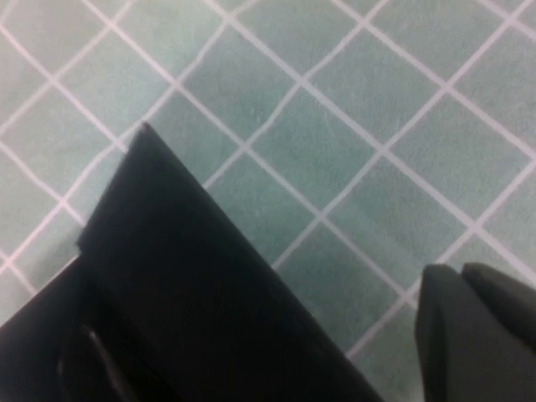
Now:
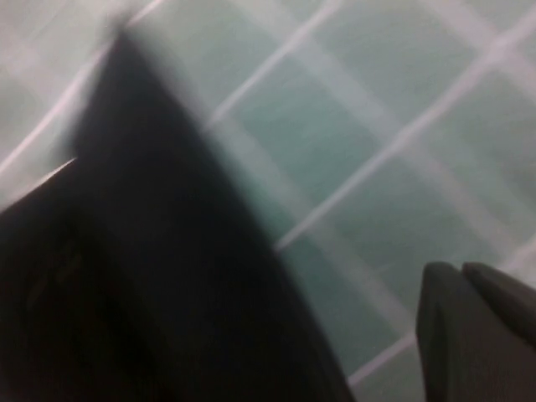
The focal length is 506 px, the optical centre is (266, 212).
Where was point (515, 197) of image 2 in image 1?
[398, 263]
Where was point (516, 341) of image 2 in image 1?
on the gripper
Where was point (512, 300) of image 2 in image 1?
on the gripper
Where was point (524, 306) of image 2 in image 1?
on the gripper
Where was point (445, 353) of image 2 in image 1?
on the gripper
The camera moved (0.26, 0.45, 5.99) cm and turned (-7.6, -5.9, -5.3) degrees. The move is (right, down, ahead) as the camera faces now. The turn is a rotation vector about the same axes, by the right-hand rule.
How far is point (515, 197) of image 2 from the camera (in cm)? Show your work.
In image 1: (398, 263)
Lens distortion: small
Corrected for the turn = (398, 263) rotated by (7.6, 5.9, 5.3) degrees = (452, 211)
Parallax in x = 452 - 515 = -63 px
Pixels from centre = 452 - 266 = 186 px
Depth = (focal length * move right - pixels from centre * move ahead) / parallax = (506 * 0.26 - 186 * 5.99) / (-63) = (131.56 - 1114.14) / (-63) = -982.58 / (-63) = 15.6 cm
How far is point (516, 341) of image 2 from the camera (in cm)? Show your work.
In image 1: it moves with the camera, so can't triangulate
Depth by eye ~ 8.0 cm
